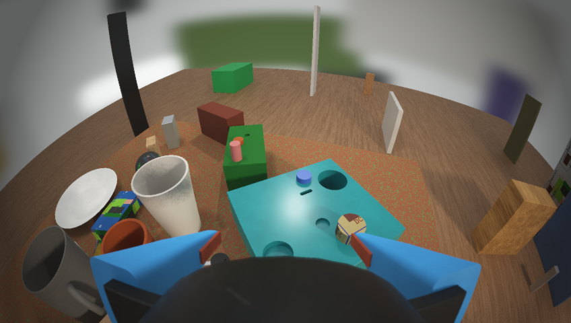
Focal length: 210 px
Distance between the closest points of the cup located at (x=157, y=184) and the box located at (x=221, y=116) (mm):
190 mm
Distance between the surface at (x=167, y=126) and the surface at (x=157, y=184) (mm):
232 mm
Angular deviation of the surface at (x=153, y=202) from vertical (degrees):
7 deg
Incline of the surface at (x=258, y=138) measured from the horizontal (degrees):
0 deg
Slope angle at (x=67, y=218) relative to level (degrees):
27 deg
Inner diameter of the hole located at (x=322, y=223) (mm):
18 mm
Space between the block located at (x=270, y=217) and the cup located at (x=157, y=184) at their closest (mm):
48 mm
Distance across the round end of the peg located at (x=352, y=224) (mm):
34 mm
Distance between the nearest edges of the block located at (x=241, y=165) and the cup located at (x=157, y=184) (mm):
60 mm
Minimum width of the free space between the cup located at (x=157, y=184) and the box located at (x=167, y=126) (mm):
221 mm
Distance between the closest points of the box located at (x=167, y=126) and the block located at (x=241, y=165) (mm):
158 mm
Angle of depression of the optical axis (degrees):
37 deg
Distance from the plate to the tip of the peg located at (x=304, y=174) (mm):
9 mm
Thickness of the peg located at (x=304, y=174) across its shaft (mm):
23 mm
